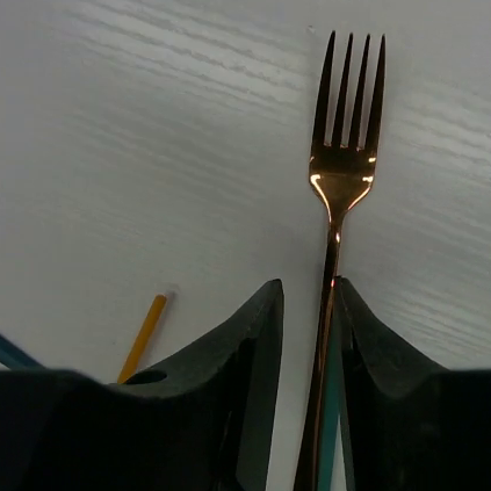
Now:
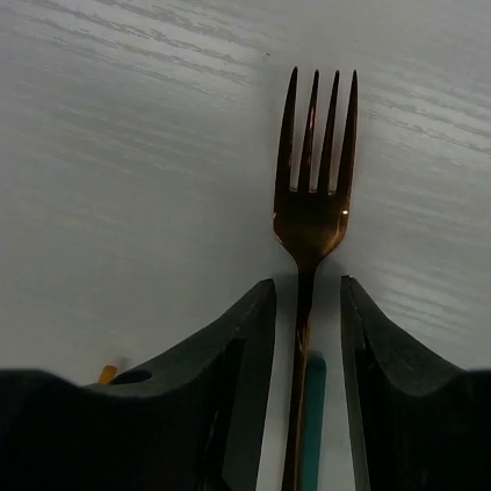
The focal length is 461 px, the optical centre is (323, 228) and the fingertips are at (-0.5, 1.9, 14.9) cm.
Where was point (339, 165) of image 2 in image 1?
[367, 120]
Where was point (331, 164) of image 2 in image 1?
[361, 120]
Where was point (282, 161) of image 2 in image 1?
[319, 119]
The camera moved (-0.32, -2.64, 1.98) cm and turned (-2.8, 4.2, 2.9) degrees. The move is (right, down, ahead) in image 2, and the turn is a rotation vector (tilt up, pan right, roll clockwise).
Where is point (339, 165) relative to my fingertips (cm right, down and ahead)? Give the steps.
In image 1: (367, 120)
Lens distortion: small
Corrected for the turn = (367, 120) rotated by (2.8, -4.2, -2.9) degrees = (327, 95)
Disparity in y = 95 - 165 = -70 px
Pixels from centre = 95 - 228 = -133 px
Depth = (focal length * move down - pixels from centre * move ahead) / disparity = (461 * (-2.64) - (-133) * 1.98) / (-70) = (-1217.04 - (-263.34)) / (-70) = -953.7 / (-70) = 13.6 cm
Right of the camera = (x - centre x) * depth / focal length = (339 - 323) * 13.6 / 461 = 0.5 cm
Down from the camera = (y - centre y) * depth / focal length = (165 - 228) * 13.6 / 461 = -1.9 cm
From the fingertips = (right, down, depth) - fingertips = (0.5, -1.9, 13.6) - (-0.5, 1.9, 14.9) = (1.0, -3.8, -1.3) cm
Between the fingers? no
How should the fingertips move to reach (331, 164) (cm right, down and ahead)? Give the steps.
In image 1: (361, 120)
Lens distortion: small
Corrected for the turn = (361, 120) rotated by (2.8, -4.2, -2.9) degrees = (321, 95)
Disparity in y = 95 - 164 = -69 px
Pixels from centre = 95 - 228 = -133 px
Depth = (focal length * move down - pixels from centre * move ahead) / disparity = (461 * (-2.64) - (-133) * 1.98) / (-69) = (-1217.04 - (-263.34)) / (-69) = -953.7 / (-69) = 13.8 cm
Right of the camera = (x - centre x) * depth / focal length = (331 - 323) * 13.8 / 461 = 0.2 cm
Down from the camera = (y - centre y) * depth / focal length = (164 - 228) * 13.8 / 461 = -1.9 cm
From the fingertips = (right, down, depth) - fingertips = (0.2, -1.9, 13.8) - (-0.5, 1.9, 14.9) = (0.7, -3.8, -1.1) cm
Between the fingers? no
